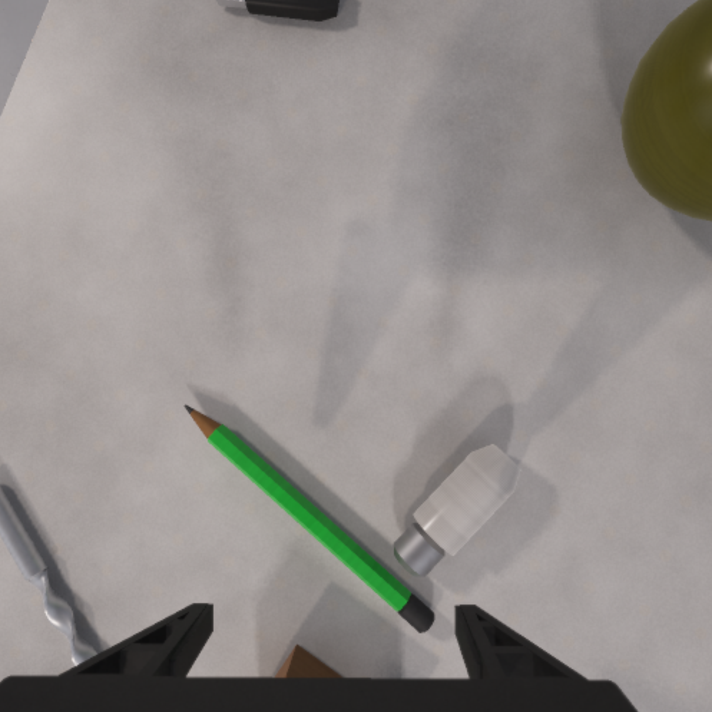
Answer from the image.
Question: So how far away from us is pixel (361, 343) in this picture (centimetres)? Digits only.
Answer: 19.3

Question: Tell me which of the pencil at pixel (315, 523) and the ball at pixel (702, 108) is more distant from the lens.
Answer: pencil

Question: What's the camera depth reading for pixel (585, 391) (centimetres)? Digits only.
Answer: 18.8

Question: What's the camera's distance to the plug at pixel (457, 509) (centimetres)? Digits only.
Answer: 17.0

